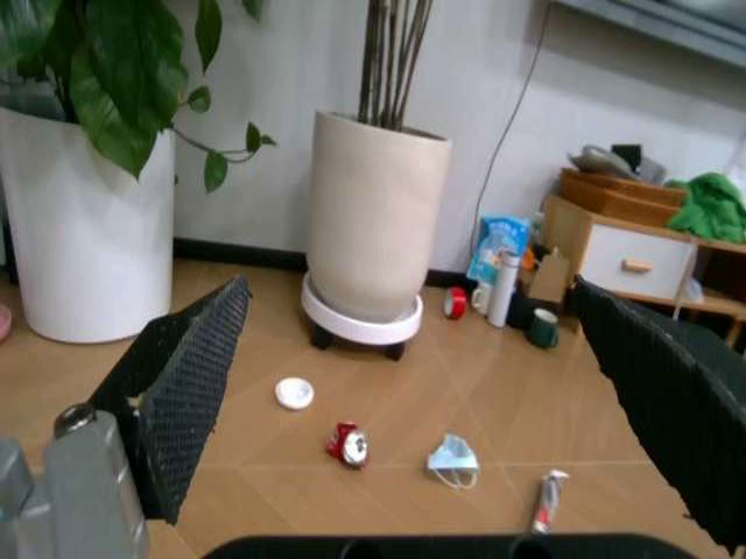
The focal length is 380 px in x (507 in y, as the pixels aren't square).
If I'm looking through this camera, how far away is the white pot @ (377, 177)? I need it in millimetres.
The estimated depth of the white pot @ (377, 177) from the camera is 948 millimetres.
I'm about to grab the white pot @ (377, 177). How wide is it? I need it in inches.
In reality, the white pot @ (377, 177) is 14.0 inches wide.
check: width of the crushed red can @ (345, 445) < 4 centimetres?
No
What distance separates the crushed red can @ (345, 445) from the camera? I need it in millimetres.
Measured from the camera, the crushed red can @ (345, 445) is 781 millimetres away.
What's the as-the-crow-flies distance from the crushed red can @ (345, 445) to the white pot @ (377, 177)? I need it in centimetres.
The 3D distance between the crushed red can @ (345, 445) and the white pot @ (377, 177) comes to 48.8 centimetres.
